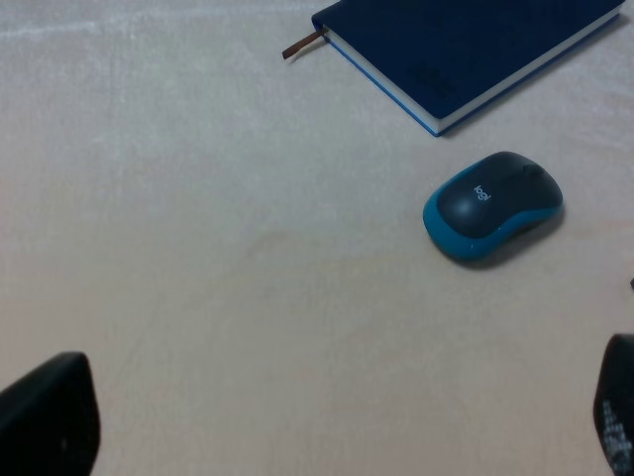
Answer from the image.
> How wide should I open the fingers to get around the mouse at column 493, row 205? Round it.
5 centimeters wide.
